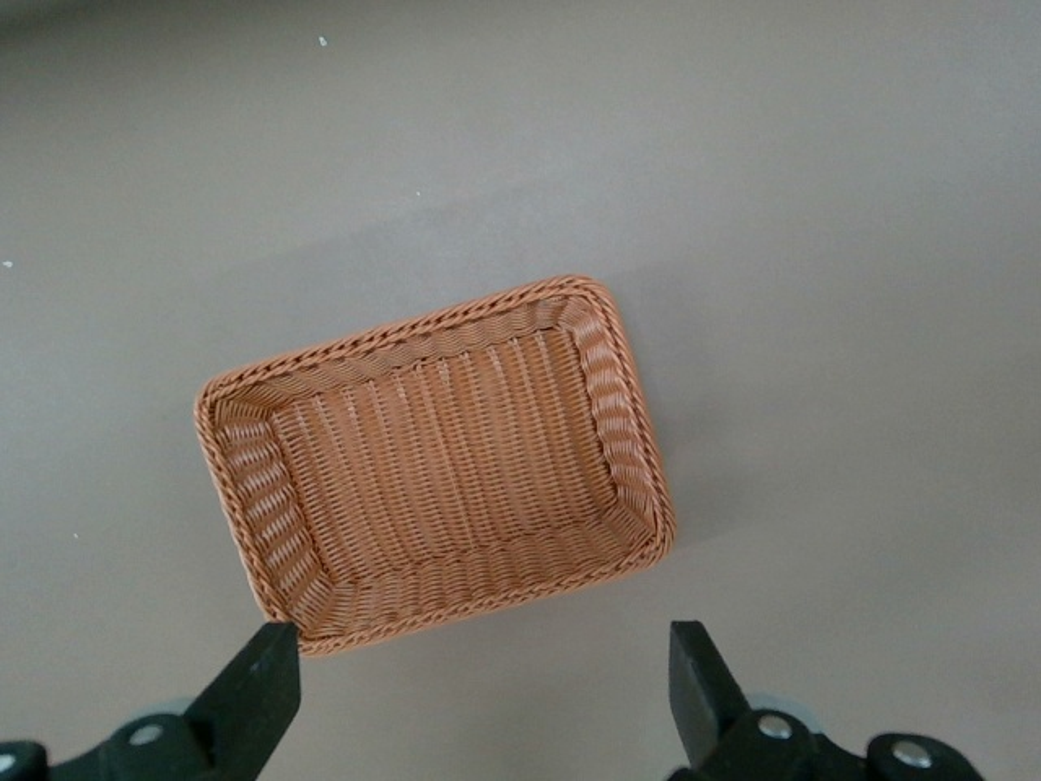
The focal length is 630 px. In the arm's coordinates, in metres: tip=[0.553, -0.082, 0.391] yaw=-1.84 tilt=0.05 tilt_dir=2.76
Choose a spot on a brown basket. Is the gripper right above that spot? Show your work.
Brown basket: at (405, 334)
Where the gripper would land: (516, 406)
Gap right in the image ≈ -0.083 m
Gap up in the image ≈ 0.066 m
Image right, in the arm's axes = (cos(yaw), sin(yaw)) = (cos(-1.84), sin(-1.84)) = (-0.266, -0.964)
Image up, in the arm's axes = (-sin(yaw), cos(yaw)) = (0.964, -0.266)
Move = gap right × image right + gap up × image up = -0.083 × (-0.266, -0.964) + 0.066 × (0.964, -0.266) = (0.086, 0.062) m
New position = tip + move = (0.553, -0.082) + (0.086, 0.062) = (0.639, -0.020) m
Length of the move = √(0.086² + 0.062²) = 0.106 m
Lined up (within 0.02 m)? 0.106 ≥ 0.02, so no
